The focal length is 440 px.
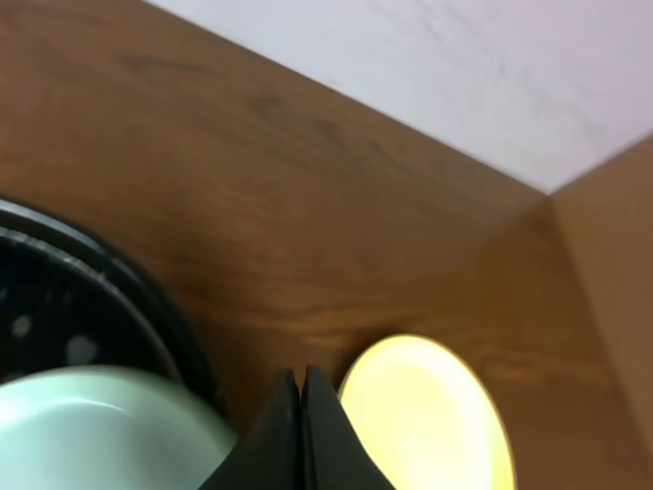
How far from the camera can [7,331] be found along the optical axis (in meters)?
0.25

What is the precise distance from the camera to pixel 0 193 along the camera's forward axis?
296 millimetres

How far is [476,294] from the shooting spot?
54.6 cm

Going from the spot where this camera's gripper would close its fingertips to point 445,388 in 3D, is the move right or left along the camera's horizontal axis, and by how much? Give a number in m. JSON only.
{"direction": "right", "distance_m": 0.118}

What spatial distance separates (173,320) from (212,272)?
0.07m

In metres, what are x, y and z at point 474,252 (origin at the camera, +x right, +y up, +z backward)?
(0.191, -0.010, -0.590)

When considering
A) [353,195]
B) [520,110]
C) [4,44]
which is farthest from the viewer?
[520,110]

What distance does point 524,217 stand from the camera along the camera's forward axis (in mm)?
719

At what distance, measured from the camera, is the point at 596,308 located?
66.9cm

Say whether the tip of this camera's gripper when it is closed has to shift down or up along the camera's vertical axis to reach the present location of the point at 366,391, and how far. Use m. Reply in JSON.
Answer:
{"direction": "down", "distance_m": 0.088}

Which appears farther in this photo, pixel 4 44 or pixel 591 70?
pixel 591 70

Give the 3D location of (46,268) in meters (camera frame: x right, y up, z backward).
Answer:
(-0.184, -0.016, -0.276)

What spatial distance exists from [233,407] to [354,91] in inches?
17.89

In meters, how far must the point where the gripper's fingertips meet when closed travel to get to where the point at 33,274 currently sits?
0.25

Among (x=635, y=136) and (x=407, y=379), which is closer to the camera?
(x=407, y=379)

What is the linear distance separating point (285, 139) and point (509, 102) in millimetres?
348

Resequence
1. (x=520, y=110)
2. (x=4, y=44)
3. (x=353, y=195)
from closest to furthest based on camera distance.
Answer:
(x=4, y=44)
(x=353, y=195)
(x=520, y=110)

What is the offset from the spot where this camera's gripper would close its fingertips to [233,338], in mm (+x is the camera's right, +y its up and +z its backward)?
(-66, -38, -245)

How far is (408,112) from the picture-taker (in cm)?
64.7

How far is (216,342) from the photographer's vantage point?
1.087 ft

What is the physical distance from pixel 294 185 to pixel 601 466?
46.0cm

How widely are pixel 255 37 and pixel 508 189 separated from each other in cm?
46.3

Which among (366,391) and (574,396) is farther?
(574,396)

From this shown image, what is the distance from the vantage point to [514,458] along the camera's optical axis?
0.44m

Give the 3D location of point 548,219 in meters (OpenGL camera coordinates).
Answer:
(0.370, 0.042, -0.763)

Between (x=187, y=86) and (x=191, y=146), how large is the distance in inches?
3.31

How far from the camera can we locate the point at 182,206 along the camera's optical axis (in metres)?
0.38
